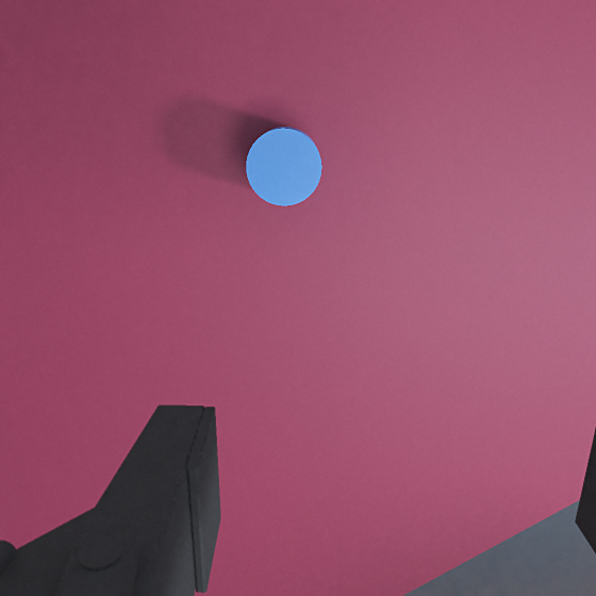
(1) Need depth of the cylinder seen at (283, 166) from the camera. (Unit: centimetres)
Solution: It's about 24.3 centimetres away.
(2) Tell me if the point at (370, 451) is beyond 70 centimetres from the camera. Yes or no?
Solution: no
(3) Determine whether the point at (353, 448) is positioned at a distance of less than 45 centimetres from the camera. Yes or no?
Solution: yes
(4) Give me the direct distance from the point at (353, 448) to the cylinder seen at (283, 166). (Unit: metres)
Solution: Around 0.172 metres, point to point.
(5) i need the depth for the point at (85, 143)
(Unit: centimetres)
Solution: 26.6 centimetres from the camera.
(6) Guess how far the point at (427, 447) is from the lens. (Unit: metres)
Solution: It's 0.322 metres away.
